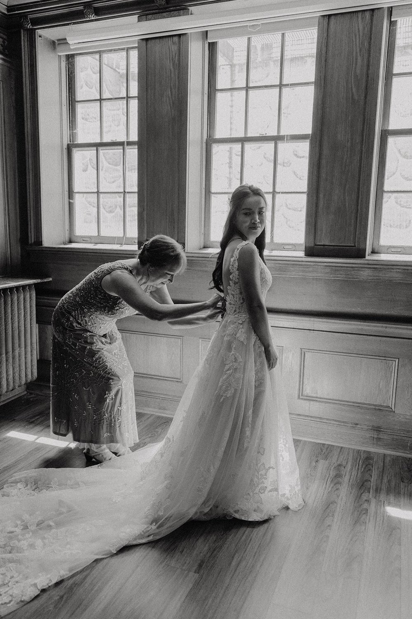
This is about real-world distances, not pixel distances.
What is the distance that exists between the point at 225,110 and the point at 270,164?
0.58m

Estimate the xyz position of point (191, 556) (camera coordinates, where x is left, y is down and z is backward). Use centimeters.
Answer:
(7, 112, -215)

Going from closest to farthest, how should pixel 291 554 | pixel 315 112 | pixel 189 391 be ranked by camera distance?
pixel 291 554, pixel 189 391, pixel 315 112

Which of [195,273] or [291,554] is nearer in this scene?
[291,554]

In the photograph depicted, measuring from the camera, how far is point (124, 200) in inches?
163

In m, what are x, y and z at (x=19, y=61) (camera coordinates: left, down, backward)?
(1.56, -2.08, -3.99)

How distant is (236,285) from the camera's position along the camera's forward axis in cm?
243

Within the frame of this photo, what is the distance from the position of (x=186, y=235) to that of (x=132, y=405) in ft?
4.68

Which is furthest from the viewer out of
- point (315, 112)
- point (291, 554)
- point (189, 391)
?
point (315, 112)

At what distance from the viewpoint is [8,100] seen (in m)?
4.02

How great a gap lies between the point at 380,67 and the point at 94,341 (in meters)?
2.56

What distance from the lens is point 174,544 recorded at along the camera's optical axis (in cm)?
223

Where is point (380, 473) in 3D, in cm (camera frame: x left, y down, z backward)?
(-109, 102, -296)

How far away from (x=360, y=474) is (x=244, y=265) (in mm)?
1563

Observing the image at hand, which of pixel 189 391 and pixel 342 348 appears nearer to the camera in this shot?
pixel 189 391

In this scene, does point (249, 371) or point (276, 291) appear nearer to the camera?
point (249, 371)

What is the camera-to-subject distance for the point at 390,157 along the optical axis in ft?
11.1

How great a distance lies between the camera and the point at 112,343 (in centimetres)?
304

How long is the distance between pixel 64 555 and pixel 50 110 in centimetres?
355

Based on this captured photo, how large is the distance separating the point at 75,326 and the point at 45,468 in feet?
2.81

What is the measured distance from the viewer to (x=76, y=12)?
149 inches

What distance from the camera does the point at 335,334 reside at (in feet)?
10.9

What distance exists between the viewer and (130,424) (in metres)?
2.98
